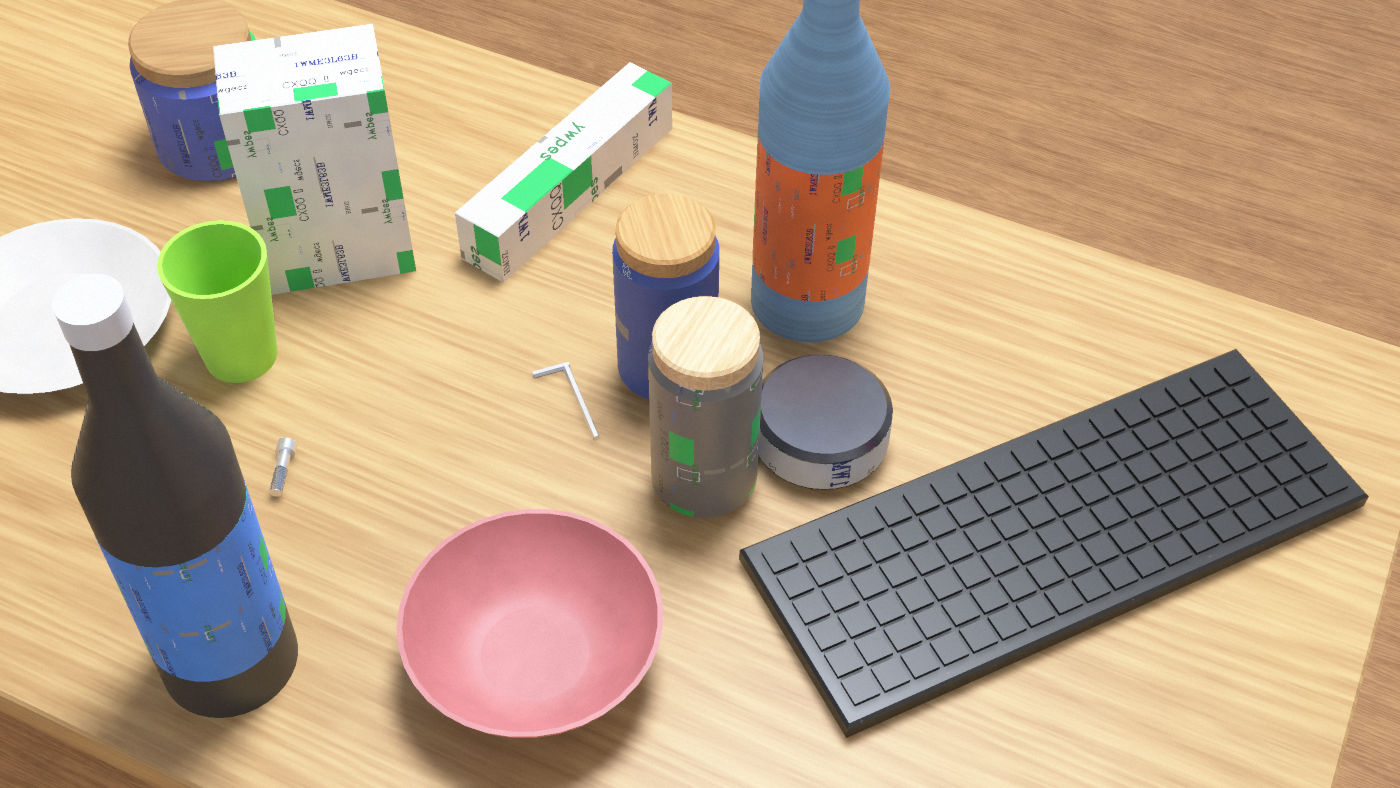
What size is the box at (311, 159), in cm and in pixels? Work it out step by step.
True size ≈ 17.0 cm
Opposite edges: (290, 36), (333, 284)
Size in pixels = √((333 - 290)² + (284 - 36)²) = 252 px
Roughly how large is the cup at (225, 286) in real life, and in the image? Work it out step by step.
True size ≈ 10.1 cm
Opposite edges: (193, 226), (268, 368)
Size in pixels = √((268 - 193)² + (368 - 226)²) = 161 px
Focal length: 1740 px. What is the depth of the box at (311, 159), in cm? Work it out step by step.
Depth = focal length · true size / size in pixels = 1740 · 17.0 / 252 = 117.4 cm
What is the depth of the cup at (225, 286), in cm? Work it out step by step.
Depth = focal length · true size / size in pixels = 1740 · 10.1 / 161 = 109.2 cm
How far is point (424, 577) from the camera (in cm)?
97.2
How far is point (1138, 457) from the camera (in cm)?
105.3
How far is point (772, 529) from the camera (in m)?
1.039
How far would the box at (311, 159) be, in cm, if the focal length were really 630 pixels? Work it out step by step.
Depth = focal length · true size / size in pixels = 630 · 17.0 / 252 = 42.5 cm
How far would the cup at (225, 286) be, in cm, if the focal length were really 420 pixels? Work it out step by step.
Depth = focal length · true size / size in pixels = 420 · 10.1 / 161 = 26.3 cm
